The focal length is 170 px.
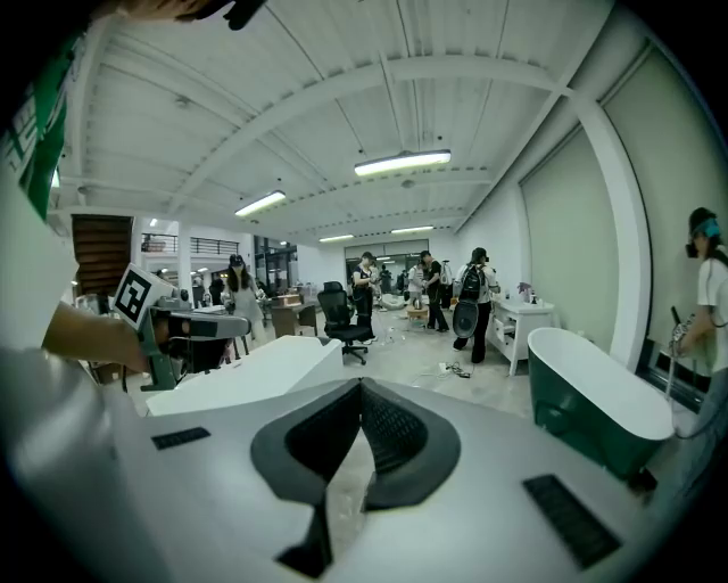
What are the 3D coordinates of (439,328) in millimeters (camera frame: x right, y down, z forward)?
(1595, 700, 3351)

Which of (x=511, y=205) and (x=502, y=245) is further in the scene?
(x=502, y=245)

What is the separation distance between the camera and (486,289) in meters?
1.835

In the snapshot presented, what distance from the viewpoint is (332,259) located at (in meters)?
5.005

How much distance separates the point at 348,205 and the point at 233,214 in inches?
107.57

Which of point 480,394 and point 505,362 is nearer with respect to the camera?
point 480,394

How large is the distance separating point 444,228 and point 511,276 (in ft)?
9.706

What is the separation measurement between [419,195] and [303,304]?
3.288 meters

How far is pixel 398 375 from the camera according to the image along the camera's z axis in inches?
76.03

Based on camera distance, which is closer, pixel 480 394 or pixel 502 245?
pixel 480 394

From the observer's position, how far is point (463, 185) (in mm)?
2708

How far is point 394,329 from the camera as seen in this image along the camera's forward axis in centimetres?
369.1

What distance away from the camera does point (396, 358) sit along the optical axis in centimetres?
238.1

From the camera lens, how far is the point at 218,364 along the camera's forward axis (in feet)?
0.663

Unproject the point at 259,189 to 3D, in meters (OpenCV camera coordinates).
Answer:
(-1.826, -1.873, 2.521)

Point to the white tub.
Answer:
(245,377)

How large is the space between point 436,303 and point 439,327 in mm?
540

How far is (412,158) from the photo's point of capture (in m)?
1.658
